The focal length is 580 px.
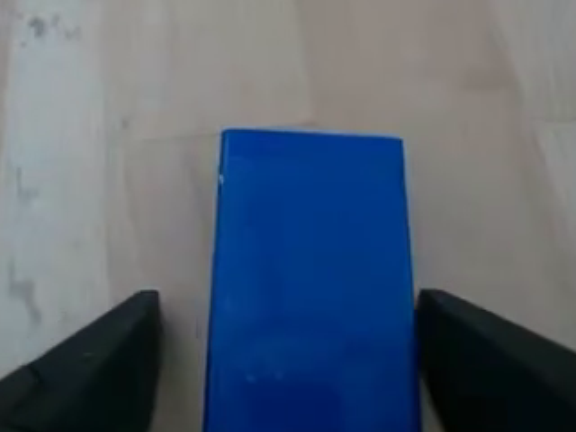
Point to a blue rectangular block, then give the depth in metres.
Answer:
(312, 310), 0.094 metres

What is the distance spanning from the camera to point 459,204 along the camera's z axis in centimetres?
12.0

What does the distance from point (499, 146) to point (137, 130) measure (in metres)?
0.076

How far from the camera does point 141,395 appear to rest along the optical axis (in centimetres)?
8.9

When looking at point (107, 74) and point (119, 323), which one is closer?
point (119, 323)

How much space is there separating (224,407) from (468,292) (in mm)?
52

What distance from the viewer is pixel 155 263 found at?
11.1 cm

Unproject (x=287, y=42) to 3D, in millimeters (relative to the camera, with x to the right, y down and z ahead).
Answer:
(0, -39, 131)

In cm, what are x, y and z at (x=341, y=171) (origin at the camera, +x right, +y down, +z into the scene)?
(0.9, -0.8, 10.3)

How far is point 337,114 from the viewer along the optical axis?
0.412 feet

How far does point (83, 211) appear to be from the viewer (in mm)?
114

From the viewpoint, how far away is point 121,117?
12.2 centimetres

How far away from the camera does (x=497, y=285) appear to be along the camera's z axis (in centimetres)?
11.4

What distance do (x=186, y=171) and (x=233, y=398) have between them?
0.049 meters

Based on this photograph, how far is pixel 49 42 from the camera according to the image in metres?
0.128

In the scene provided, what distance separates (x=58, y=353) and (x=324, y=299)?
0.042 m

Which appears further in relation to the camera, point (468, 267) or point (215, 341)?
point (468, 267)
